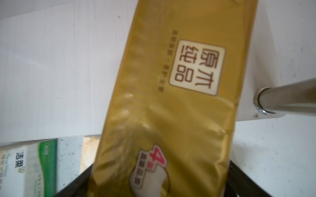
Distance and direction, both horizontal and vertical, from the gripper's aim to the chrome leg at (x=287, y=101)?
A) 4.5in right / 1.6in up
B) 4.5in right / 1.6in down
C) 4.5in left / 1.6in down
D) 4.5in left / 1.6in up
A
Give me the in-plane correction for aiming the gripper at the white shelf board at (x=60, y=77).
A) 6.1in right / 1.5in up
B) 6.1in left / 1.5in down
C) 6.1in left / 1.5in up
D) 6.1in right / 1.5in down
C
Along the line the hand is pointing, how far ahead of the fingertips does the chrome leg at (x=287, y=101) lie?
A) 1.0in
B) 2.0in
A
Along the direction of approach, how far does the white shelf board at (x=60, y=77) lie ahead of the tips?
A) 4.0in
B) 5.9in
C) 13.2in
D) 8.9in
A
